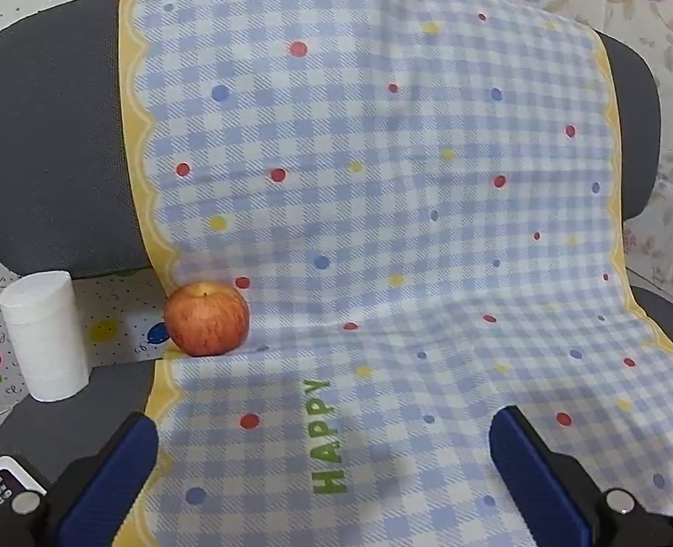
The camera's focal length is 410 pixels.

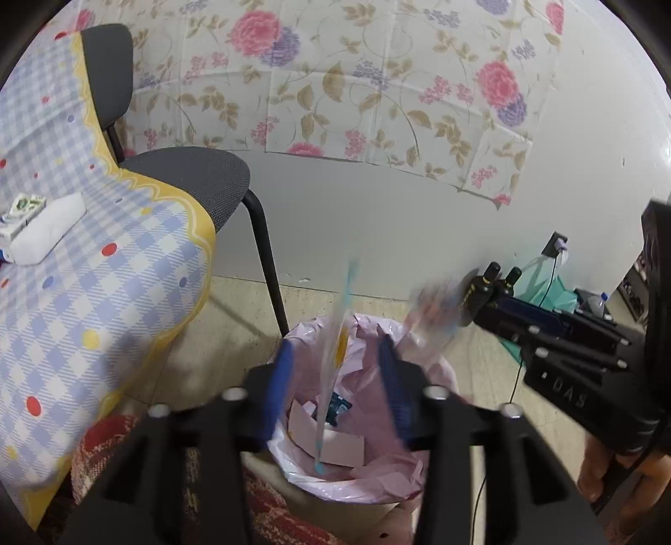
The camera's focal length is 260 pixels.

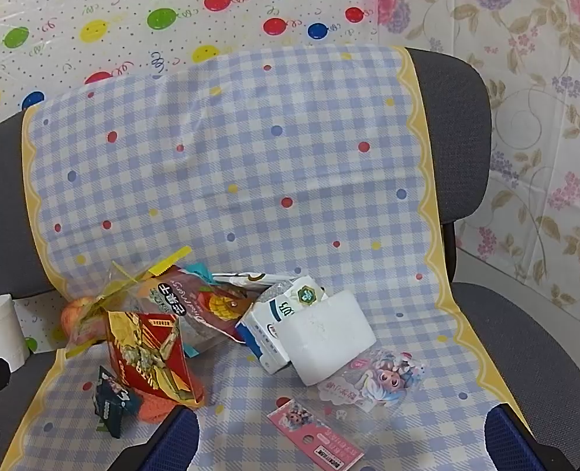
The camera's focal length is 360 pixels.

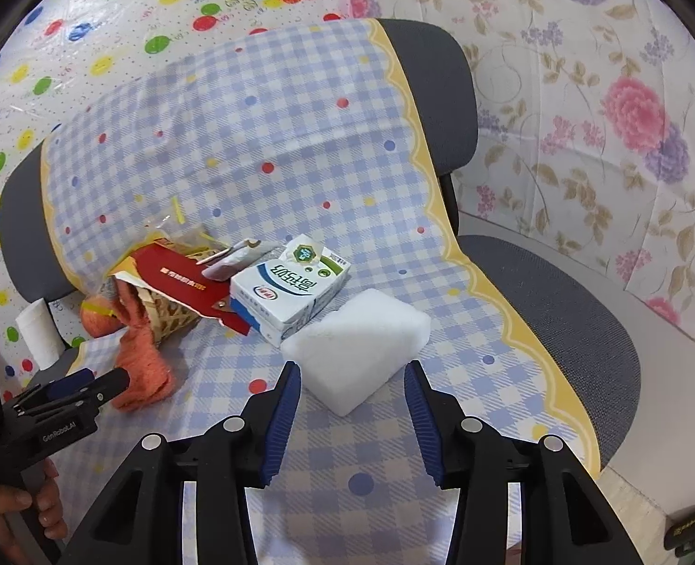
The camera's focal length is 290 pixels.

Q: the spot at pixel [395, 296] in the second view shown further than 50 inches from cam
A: No.
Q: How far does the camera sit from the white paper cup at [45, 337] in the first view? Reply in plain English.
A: The camera sees the white paper cup at [45, 337] in the first view at a depth of 11.2 inches.
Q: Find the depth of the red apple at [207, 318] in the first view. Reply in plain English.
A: The camera sees the red apple at [207, 318] in the first view at a depth of 13.9 inches.
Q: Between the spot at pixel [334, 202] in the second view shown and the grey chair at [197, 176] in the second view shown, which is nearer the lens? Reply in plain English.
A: Of the grey chair at [197, 176] in the second view shown and the spot at pixel [334, 202] in the second view shown, the shallower in depth is the grey chair at [197, 176] in the second view shown.
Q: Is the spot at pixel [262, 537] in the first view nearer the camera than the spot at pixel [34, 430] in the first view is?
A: Yes.
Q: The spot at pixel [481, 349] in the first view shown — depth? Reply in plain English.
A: From where the picture was taken, the spot at pixel [481, 349] in the first view shown is about 14.4 inches away.
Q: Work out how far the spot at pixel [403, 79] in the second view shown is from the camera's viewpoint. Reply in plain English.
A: The spot at pixel [403, 79] in the second view shown lies at roughly 14.4 inches from the camera.
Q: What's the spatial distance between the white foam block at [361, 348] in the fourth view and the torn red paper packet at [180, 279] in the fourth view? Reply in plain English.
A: Between the white foam block at [361, 348] in the fourth view and the torn red paper packet at [180, 279] in the fourth view, the distance is 7.6 inches.
